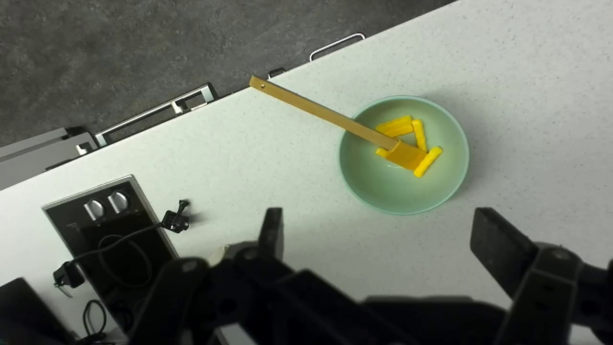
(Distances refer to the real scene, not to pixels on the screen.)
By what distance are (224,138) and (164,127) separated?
12.2cm

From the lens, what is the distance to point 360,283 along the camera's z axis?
67.5 cm

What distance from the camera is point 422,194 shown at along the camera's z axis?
506 millimetres

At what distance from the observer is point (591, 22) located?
0.412m

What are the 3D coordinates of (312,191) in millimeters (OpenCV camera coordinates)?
(9, 33, 620)

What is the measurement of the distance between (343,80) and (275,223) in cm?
41.7

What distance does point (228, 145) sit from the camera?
2.065 ft

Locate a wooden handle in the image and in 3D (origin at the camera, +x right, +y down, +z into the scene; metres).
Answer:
(325, 114), at (0.021, -0.070, 0.422)

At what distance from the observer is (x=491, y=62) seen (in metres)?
0.456

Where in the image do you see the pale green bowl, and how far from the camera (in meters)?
(383, 191), 0.509 meters

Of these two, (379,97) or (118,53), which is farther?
(118,53)

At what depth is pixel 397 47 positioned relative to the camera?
1.570 feet

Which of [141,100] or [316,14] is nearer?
[316,14]

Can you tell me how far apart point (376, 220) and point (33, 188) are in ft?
2.553

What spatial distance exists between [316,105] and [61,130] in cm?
172.9

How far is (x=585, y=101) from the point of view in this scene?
44.7 centimetres

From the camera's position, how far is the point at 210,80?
147.1 cm

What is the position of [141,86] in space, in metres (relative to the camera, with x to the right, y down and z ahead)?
(-0.745, -0.389, 1.577)

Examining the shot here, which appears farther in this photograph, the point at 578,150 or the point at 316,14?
the point at 316,14
